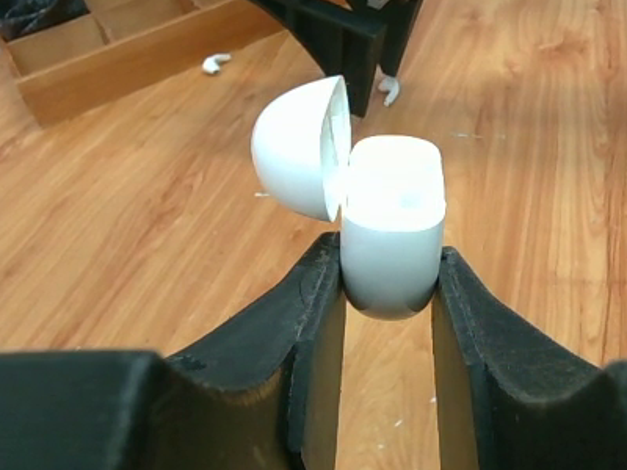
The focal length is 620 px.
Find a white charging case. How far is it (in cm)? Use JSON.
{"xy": [384, 185], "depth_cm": 11.7}
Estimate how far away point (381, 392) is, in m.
0.306
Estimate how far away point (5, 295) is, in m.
0.385
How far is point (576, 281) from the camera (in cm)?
34.5
